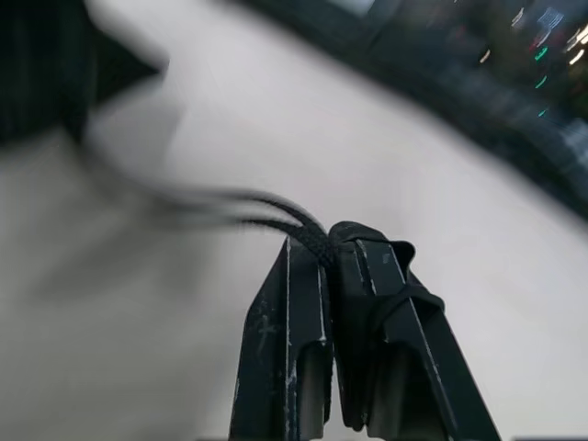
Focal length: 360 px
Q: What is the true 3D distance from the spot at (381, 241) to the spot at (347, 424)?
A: about 3.7 cm
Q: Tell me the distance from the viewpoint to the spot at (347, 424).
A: about 7.1 cm
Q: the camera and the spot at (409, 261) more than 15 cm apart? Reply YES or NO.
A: NO
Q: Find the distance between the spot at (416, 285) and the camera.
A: about 6.9 cm
